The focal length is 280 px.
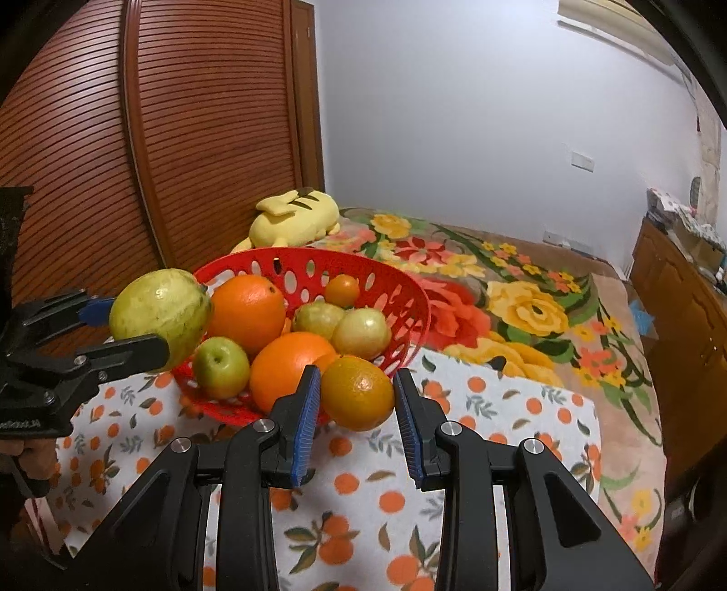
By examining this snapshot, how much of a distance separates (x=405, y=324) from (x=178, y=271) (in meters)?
0.195

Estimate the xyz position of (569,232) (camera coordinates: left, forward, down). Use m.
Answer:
(-1.507, 1.518, -0.490)

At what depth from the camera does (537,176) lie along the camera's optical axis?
56.63 inches

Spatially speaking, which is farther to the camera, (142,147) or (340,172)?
(340,172)

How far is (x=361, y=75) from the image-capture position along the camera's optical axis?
5.060 ft

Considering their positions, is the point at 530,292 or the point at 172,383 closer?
the point at 172,383

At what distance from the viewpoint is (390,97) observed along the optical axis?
5.174ft

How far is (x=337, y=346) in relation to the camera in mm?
252

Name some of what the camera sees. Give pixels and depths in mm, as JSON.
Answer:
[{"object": "green apple", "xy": [221, 367], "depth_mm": 189}, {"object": "small orange", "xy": [357, 393], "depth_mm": 111}, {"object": "patterned tablecloth", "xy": [523, 409], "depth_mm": 244}]

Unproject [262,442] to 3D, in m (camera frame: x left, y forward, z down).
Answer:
(0.027, 0.072, 0.041)

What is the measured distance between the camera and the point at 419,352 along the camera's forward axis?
12.55 inches

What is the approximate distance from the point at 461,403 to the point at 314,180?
2.080 m

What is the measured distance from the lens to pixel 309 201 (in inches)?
42.42

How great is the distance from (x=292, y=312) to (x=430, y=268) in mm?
745

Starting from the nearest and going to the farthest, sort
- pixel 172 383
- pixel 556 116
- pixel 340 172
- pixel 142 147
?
pixel 172 383 → pixel 142 147 → pixel 556 116 → pixel 340 172

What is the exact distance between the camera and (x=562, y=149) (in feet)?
4.056

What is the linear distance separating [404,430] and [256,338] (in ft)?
0.587

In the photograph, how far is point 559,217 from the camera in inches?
59.17
